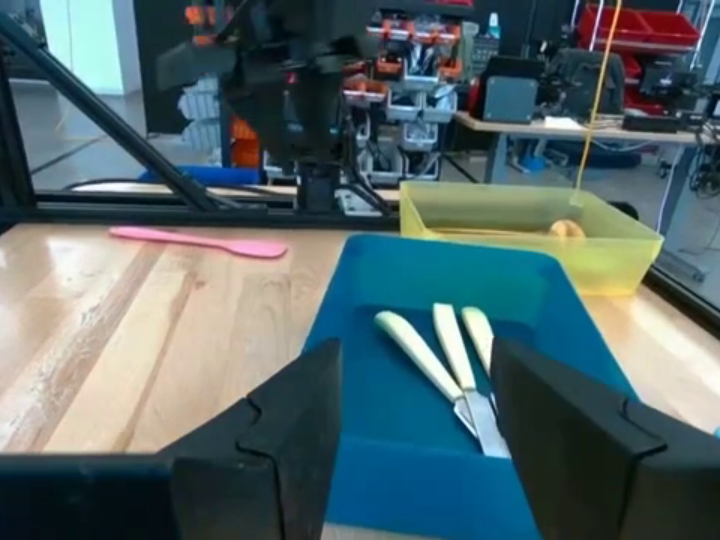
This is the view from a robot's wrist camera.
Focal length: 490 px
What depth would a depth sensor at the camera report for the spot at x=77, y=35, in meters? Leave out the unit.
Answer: 3.89
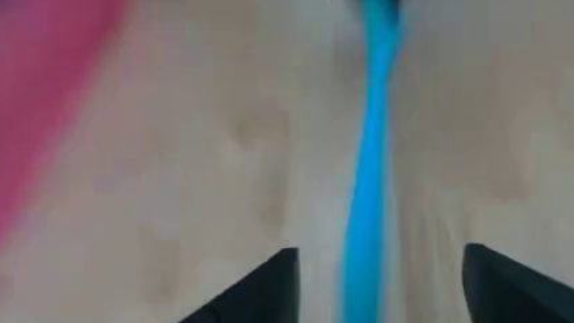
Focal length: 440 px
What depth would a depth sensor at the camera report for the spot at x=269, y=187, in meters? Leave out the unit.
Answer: 0.19
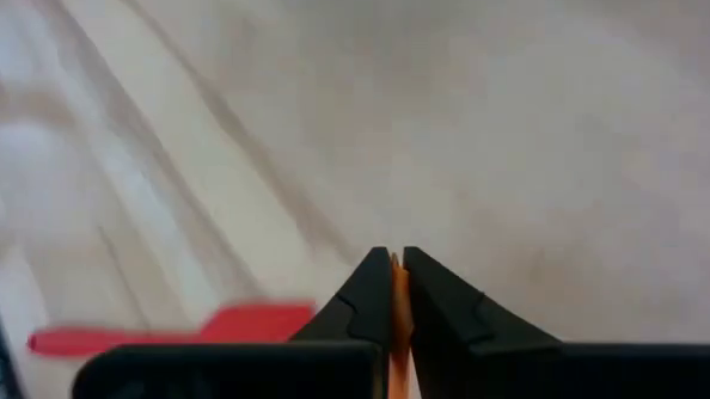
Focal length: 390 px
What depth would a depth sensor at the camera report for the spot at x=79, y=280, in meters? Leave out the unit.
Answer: 0.24
